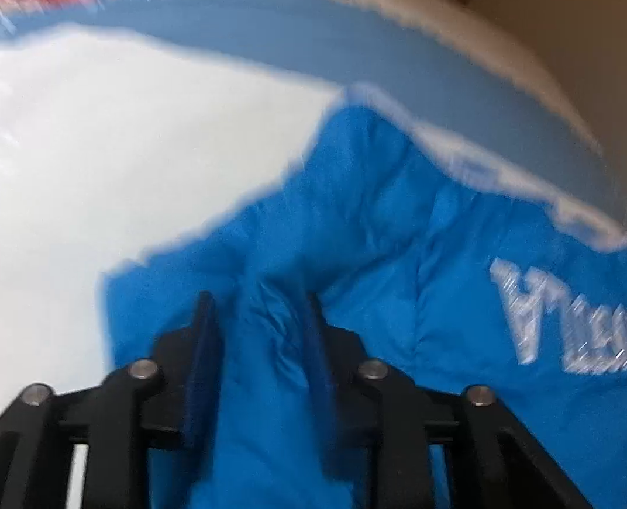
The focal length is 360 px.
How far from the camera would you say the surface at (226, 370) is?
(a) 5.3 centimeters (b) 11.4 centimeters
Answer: b
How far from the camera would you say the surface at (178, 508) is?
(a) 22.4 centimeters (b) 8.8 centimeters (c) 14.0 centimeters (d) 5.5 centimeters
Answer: b
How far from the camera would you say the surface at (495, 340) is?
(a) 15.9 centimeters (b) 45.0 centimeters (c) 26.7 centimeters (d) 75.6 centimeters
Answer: a
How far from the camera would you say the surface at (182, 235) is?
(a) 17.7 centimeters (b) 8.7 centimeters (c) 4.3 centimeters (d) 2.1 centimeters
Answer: a
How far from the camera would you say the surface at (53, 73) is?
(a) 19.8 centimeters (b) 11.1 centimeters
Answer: a
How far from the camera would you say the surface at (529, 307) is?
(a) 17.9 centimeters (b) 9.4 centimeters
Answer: a
